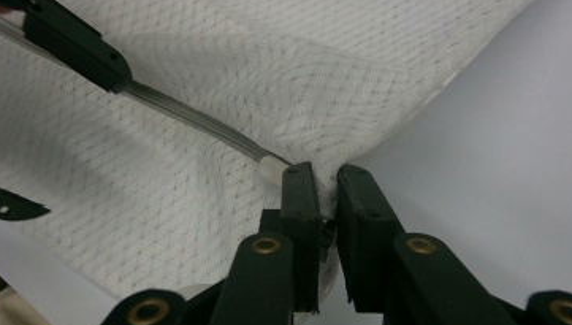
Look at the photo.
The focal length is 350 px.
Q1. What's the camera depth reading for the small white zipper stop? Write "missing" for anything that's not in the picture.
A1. Close to 13.8 cm.

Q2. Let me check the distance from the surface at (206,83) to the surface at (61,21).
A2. Roughly 6.3 cm in a straight line.

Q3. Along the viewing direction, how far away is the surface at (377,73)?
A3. Roughly 14.8 cm.

